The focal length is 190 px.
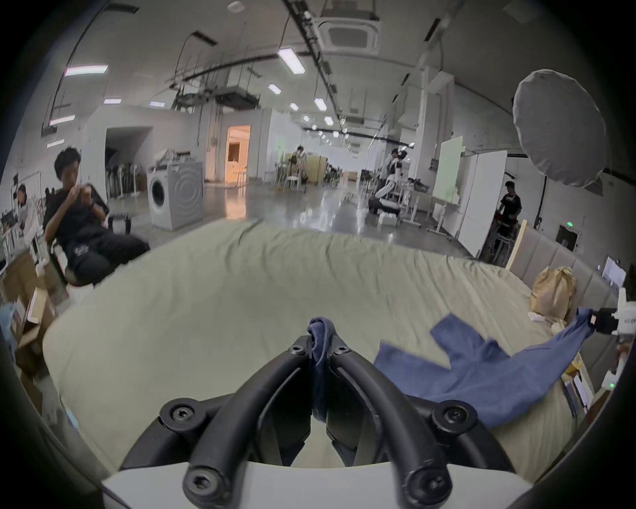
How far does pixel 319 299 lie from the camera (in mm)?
519

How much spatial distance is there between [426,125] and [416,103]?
134.4cm

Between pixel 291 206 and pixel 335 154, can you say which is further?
pixel 335 154

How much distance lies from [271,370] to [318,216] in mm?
3373

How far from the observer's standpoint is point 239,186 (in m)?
5.47

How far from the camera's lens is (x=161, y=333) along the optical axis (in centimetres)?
30.4

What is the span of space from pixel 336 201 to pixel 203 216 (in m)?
3.39

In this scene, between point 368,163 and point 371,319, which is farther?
point 368,163

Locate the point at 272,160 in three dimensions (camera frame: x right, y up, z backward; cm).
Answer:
(-167.6, 343.0, -619.0)

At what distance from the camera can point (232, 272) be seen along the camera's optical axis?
1.877ft

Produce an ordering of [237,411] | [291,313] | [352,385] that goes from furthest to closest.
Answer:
[291,313], [352,385], [237,411]

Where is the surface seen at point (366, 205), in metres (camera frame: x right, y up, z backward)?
(1.212, 1.230, -4.510)

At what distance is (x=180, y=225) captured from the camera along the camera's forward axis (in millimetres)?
1908

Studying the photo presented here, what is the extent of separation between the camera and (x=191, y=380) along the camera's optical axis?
0.778 ft

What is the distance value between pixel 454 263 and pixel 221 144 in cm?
787.5

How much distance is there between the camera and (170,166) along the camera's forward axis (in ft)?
4.94

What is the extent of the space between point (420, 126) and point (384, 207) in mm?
3626

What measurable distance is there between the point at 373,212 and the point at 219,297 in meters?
3.83

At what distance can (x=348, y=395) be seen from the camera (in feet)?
0.22

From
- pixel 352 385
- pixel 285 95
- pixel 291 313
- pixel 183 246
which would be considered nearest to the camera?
pixel 352 385

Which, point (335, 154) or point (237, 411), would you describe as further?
point (335, 154)

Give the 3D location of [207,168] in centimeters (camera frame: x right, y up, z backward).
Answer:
(-409.4, 318.7, -572.0)

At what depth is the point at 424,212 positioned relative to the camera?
15.742 feet
